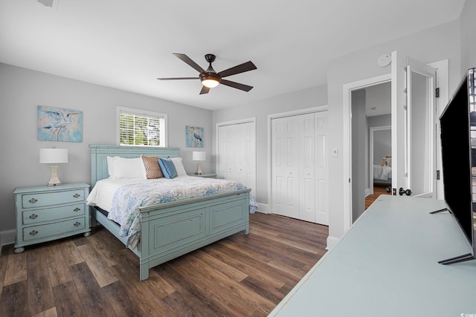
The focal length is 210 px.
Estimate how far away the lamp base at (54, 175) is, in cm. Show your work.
Edge pixels: (54, 164), (54, 185)
Physical span ≈ 31.3 cm
Apparent span = 185 - 164 = 21 px
Distance = focal length × physical span / apparent span = 210 × 31.3 / 21 = 313.0 cm
